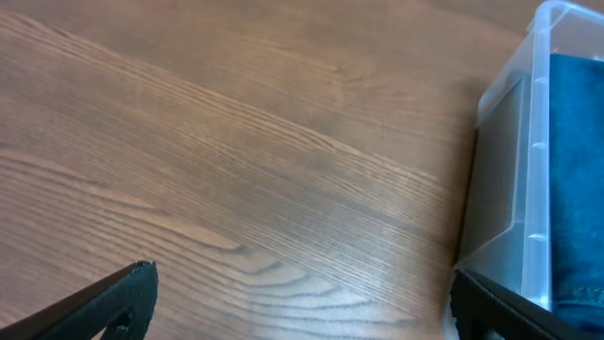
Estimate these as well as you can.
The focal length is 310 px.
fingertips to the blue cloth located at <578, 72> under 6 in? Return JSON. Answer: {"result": false}
